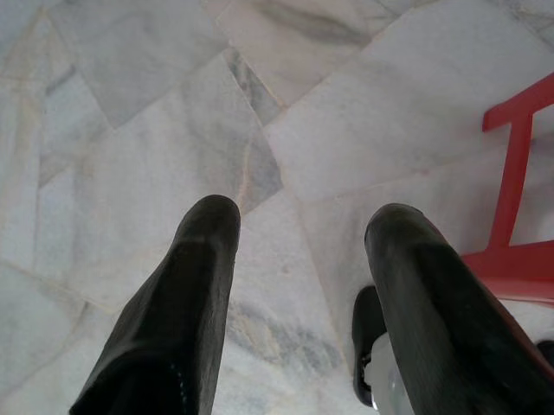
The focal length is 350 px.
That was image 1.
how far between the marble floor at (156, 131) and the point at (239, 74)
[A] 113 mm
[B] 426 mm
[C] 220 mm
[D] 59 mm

C

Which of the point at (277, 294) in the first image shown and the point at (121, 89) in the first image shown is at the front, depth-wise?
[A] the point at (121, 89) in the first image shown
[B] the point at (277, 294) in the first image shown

B

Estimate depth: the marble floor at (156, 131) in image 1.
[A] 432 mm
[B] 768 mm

B

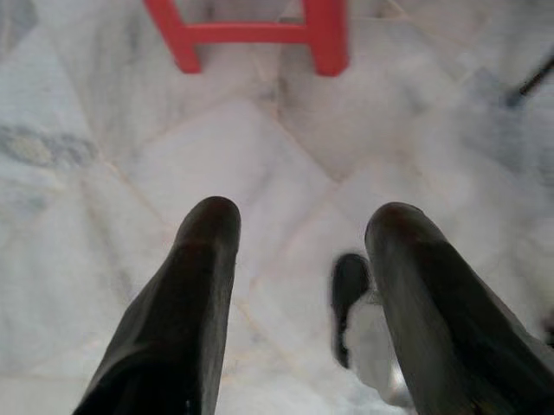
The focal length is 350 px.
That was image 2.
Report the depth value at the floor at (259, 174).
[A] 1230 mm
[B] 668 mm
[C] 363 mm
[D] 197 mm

B

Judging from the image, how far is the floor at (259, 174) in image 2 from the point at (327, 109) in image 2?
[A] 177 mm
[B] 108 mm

A

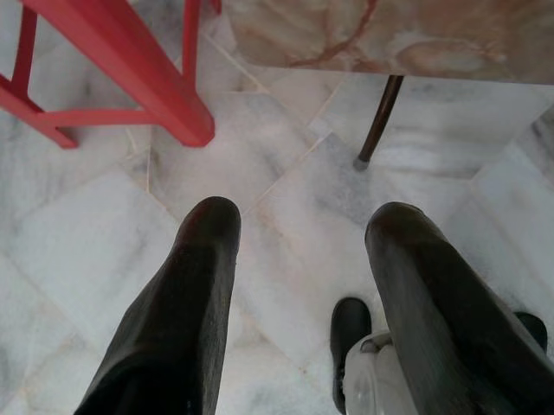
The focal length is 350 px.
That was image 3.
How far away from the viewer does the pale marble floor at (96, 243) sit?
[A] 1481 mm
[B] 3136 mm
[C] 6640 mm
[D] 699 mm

D

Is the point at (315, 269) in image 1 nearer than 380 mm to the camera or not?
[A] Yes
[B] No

B

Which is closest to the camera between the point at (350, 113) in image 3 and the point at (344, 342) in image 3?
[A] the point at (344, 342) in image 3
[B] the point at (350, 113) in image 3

A

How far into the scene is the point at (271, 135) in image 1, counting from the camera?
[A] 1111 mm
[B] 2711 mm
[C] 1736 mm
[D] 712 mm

D

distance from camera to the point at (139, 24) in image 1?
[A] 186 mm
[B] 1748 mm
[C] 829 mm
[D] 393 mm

C

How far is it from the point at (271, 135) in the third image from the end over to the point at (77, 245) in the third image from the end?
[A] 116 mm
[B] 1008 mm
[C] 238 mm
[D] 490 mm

D

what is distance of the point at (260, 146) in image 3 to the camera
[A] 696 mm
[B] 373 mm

A

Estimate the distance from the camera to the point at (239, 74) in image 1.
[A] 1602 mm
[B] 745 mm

B

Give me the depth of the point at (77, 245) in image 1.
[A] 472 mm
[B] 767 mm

B

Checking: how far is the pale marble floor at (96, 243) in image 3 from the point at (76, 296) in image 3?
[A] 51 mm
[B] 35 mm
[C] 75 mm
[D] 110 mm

D

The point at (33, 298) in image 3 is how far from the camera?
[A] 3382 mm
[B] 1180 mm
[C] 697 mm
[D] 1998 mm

C

